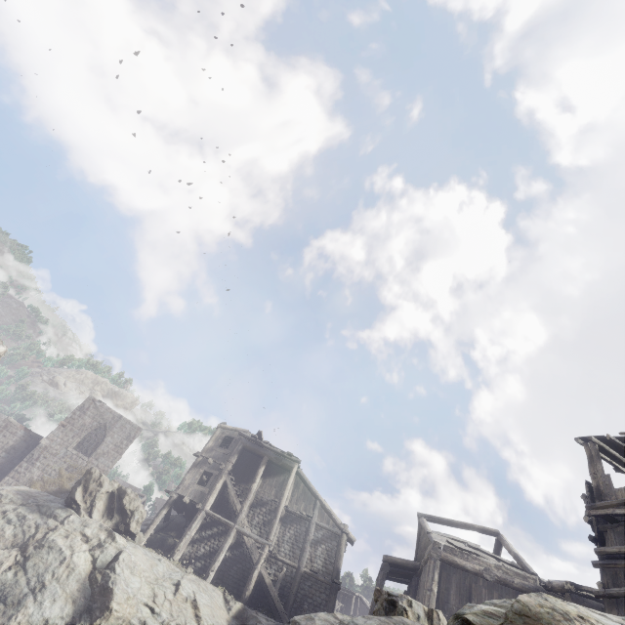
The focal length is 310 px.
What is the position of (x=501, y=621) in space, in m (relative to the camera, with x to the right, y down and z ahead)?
(1.20, 1.96, 1.98)

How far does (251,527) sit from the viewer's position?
795 inches

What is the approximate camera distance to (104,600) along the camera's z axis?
40.9 feet

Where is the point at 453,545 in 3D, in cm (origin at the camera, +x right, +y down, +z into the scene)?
(766, 1264, 1695)

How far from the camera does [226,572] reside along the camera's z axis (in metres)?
20.2

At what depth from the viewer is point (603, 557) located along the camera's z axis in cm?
1049

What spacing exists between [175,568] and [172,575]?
0.97m

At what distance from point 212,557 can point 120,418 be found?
1678cm

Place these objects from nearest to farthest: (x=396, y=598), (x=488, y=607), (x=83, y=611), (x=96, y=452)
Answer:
1. (x=488, y=607)
2. (x=396, y=598)
3. (x=83, y=611)
4. (x=96, y=452)

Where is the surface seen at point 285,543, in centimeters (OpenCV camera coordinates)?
(-188, 1614, 2184)

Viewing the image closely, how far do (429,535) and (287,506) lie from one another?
998 cm

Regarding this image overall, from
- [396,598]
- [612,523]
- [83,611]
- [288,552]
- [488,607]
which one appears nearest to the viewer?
[488,607]

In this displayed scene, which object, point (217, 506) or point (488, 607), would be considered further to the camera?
point (217, 506)

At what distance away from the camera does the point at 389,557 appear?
20.2 metres

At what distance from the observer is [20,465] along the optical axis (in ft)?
83.2

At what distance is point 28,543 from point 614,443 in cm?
2531

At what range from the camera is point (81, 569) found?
44.1 feet

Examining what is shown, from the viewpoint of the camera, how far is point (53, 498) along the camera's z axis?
17.3 m

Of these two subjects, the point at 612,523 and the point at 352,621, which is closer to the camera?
the point at 352,621

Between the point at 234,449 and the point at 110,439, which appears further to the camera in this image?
the point at 110,439

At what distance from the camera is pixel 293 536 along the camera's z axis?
22.2 meters

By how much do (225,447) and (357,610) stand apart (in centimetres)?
4918

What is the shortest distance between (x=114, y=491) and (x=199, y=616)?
7.56 metres
